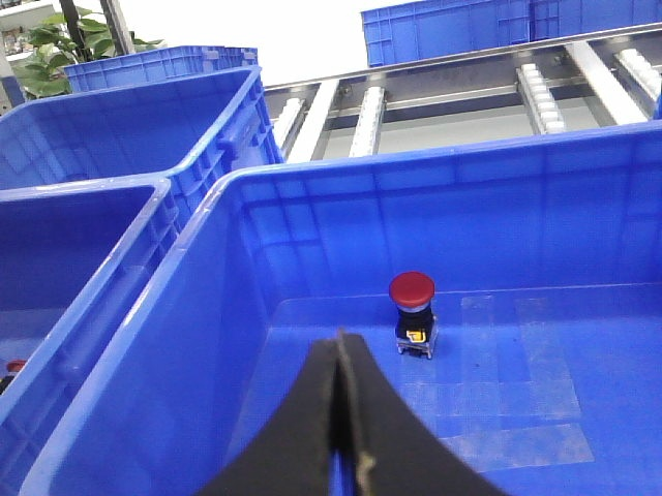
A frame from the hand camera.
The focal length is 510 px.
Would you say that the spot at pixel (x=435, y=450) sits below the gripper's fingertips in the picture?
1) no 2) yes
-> 2
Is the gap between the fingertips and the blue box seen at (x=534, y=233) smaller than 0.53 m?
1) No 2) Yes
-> 2
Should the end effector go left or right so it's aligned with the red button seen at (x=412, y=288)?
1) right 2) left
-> 1
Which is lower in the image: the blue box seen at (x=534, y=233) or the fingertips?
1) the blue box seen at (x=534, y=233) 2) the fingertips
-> 2
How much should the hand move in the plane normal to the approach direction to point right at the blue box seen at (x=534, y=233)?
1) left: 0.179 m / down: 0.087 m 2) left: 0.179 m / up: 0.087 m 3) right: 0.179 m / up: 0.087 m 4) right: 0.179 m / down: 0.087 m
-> 4
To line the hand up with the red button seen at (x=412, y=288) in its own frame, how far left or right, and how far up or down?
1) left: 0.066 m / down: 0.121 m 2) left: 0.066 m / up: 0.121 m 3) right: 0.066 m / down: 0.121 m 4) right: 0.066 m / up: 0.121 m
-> 3
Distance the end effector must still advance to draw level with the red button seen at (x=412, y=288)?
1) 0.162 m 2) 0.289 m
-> 2
